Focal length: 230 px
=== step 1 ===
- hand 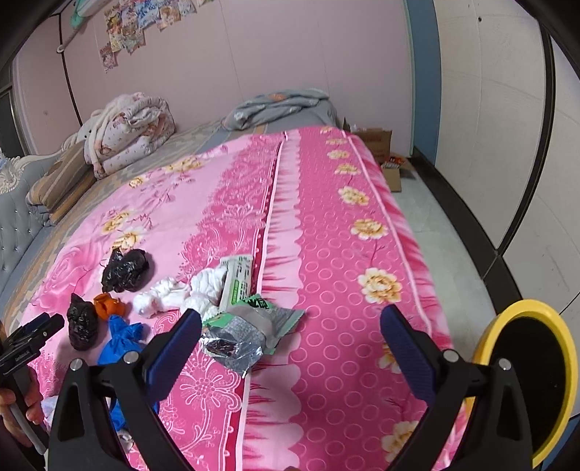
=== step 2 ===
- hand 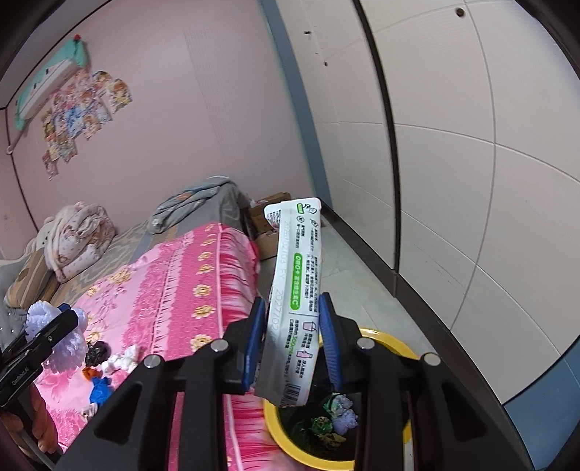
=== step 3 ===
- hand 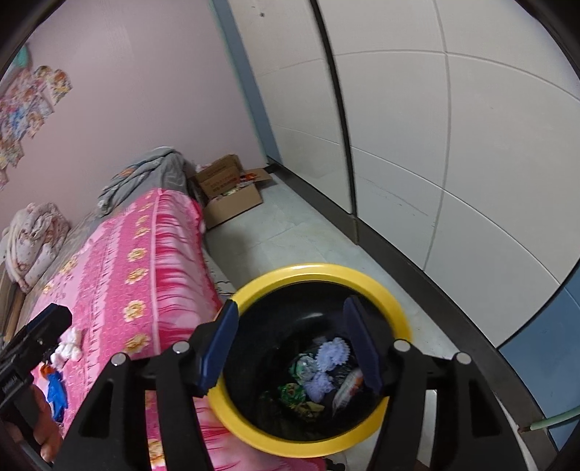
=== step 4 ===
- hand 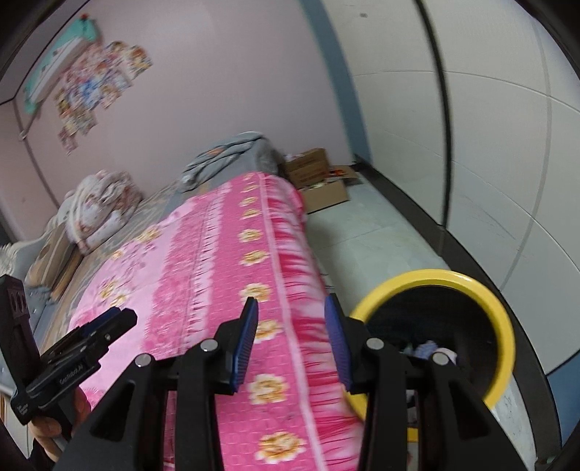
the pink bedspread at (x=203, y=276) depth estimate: 17.4 inches.
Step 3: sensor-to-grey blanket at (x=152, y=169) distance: 45.6 inches.
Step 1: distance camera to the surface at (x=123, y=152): 43.3 inches.
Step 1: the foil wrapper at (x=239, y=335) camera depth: 6.0 inches.
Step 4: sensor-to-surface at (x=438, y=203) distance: 31.0 inches.
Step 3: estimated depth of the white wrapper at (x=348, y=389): 13.2 inches.
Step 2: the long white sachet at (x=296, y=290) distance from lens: 4.5 inches.
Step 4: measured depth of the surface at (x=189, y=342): 12.2 inches.
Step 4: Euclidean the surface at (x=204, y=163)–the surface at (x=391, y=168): 42.1 inches.
